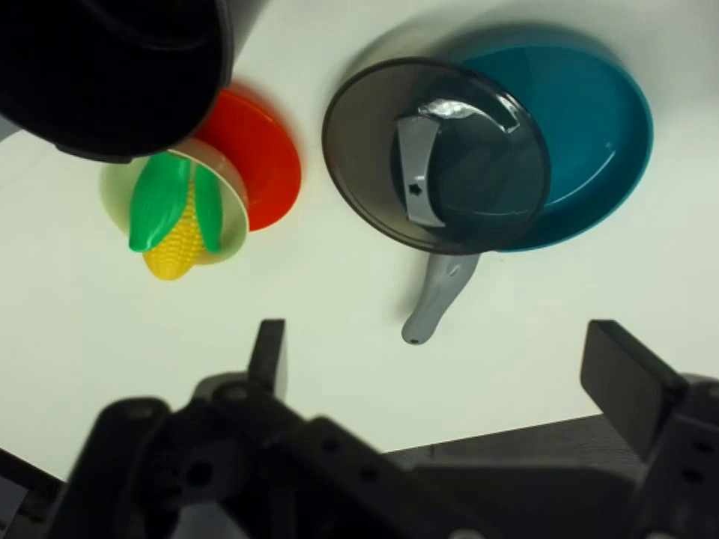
the pan @ 596,128 distance to camera (centimetres) = 27
farther item, the surface at 693,463 vs the surface at 454,83 = surface at 454,83
lens-to-surface at 600,32 distance (centimetres) = 25
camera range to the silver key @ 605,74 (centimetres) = Not in frame
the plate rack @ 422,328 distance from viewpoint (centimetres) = Plate rack not found
